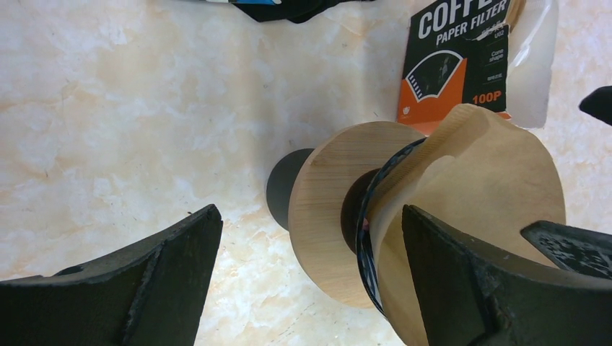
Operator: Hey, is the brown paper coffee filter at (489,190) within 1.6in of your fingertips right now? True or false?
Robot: False.
